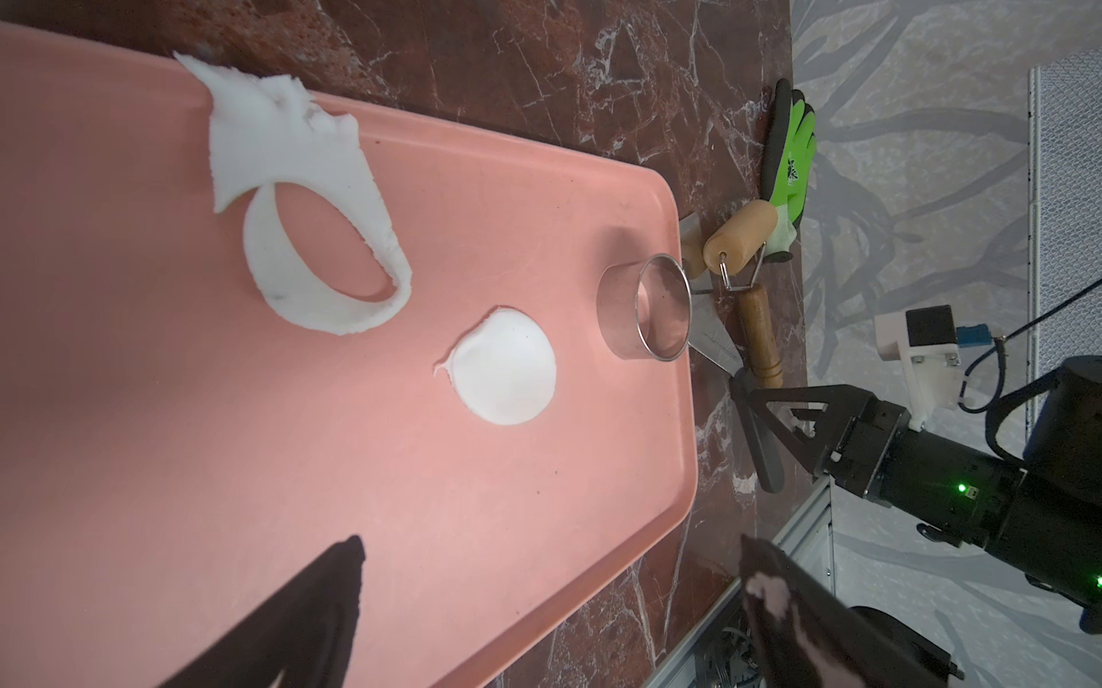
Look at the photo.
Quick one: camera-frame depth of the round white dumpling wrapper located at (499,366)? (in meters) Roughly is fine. I'd estimate 0.22 m.
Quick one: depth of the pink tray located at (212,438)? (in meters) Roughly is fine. Close to 0.14 m.
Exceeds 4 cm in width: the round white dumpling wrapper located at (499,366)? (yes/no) Yes
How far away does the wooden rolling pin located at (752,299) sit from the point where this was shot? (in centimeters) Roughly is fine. Estimated at 40 cm.
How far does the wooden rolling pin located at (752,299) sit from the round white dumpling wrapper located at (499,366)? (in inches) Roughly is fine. The distance is about 12 in.
